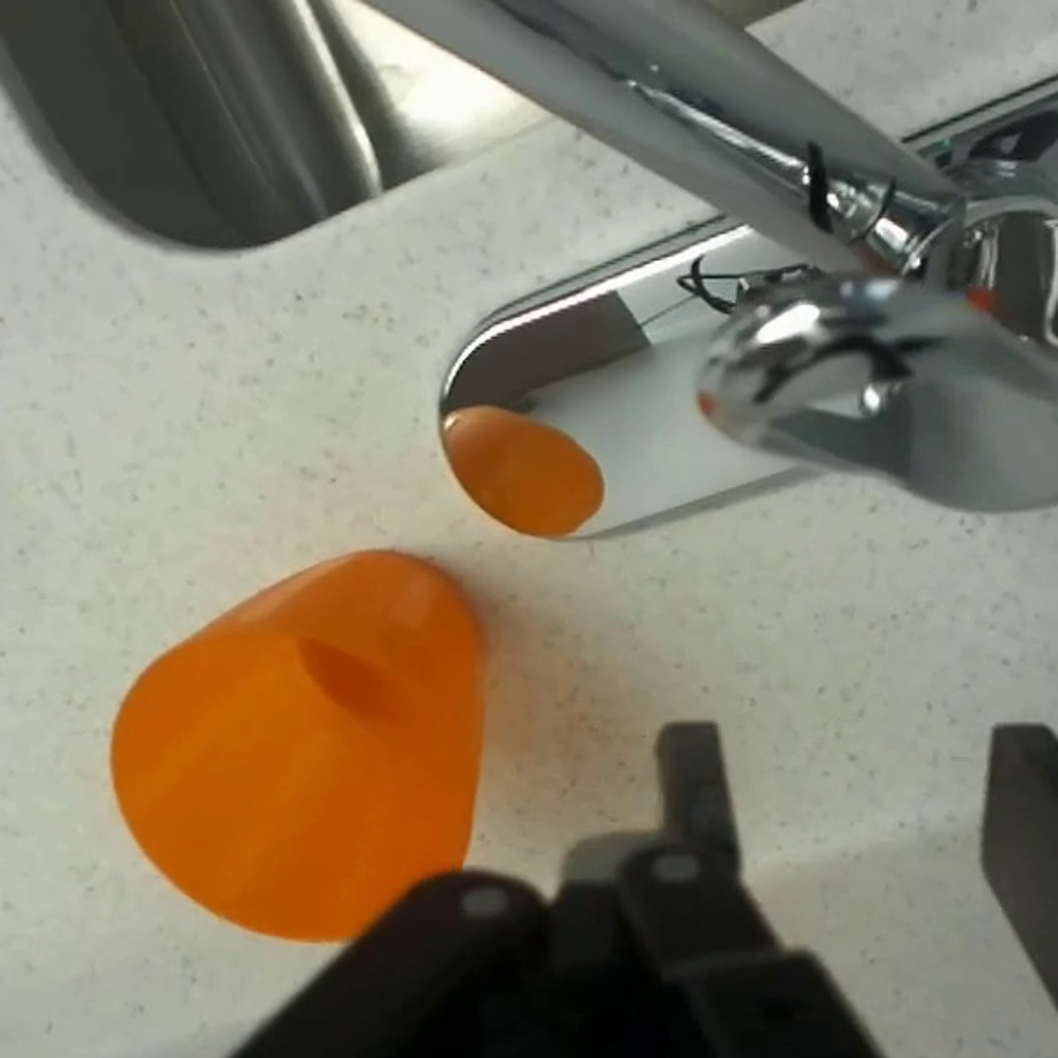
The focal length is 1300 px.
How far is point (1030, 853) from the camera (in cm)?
15.4
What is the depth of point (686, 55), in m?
0.202
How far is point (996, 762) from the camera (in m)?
0.166
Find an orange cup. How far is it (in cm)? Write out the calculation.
Location: (303, 764)
Opposite edges: (152, 864), (485, 648)
Apparent size = √((485 − 152)² + (864 − 648)²) = 397 px
Physical size ≈ 9.0 cm
Distance = focal length × physical size / apparent size = 1300 × 9.0 / 397 = 29.5 cm
